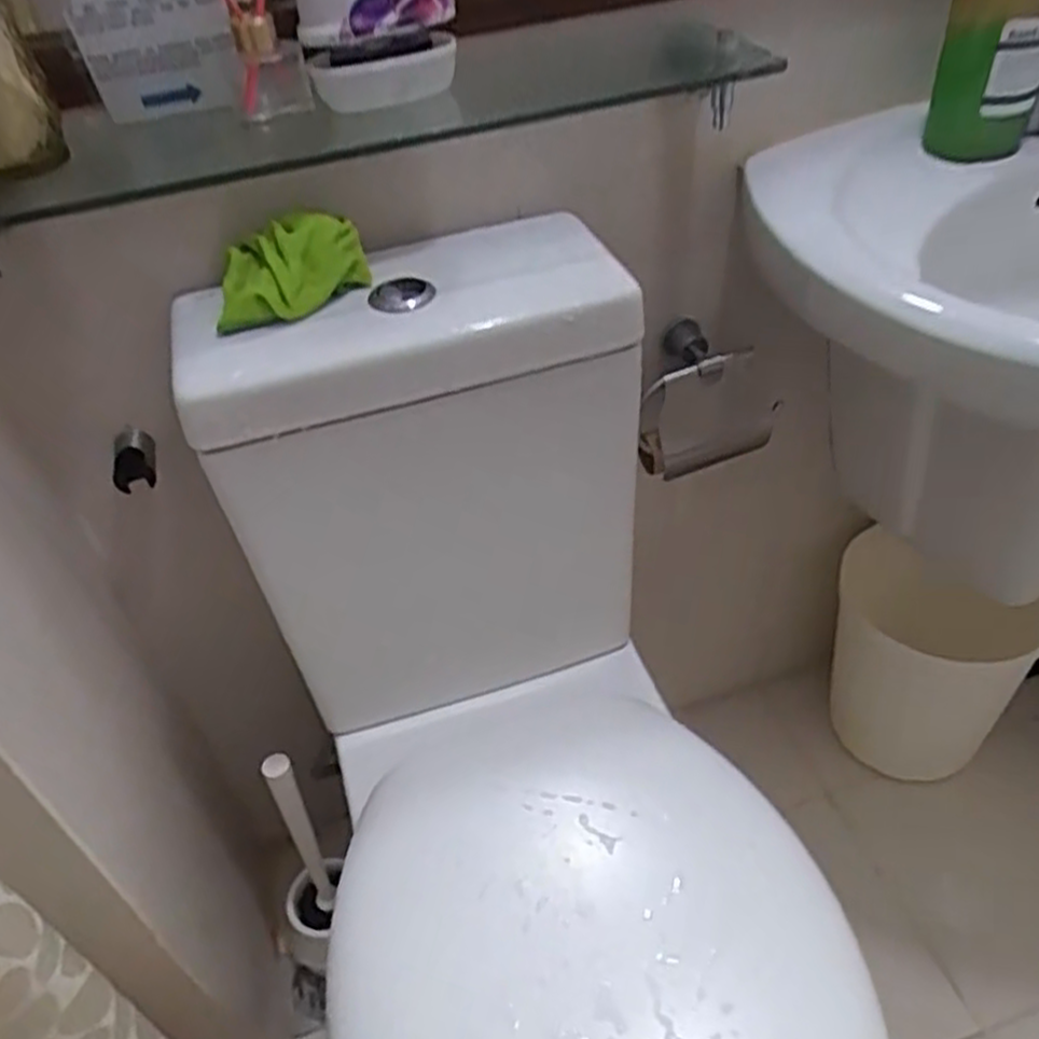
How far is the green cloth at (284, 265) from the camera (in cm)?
59.9
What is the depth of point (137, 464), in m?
0.70
